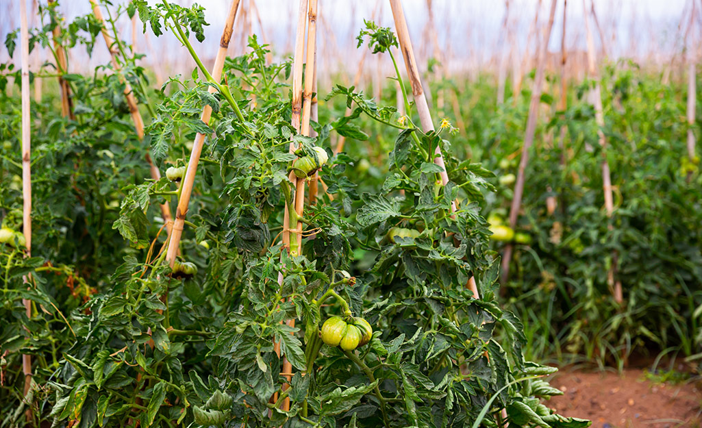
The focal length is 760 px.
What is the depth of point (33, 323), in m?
1.611
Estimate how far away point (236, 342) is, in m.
1.214
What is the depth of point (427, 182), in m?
1.395
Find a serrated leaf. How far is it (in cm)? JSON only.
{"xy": [376, 209], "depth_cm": 136.7}
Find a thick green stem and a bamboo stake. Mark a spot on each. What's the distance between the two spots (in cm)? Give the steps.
Thick green stem: pixel (407, 105), depth ≈ 143.5 cm
Bamboo stake: pixel (314, 111), depth ≈ 151.3 cm
Gap across the image ≈ 17.9 cm
Depth gap = 151.3 - 143.5 = 7.8 cm
Straight-line distance = sqrt(gap across the image^2 + depth gap^2) = sqrt(17.9^2 + 7.8^2) = 19.5 cm
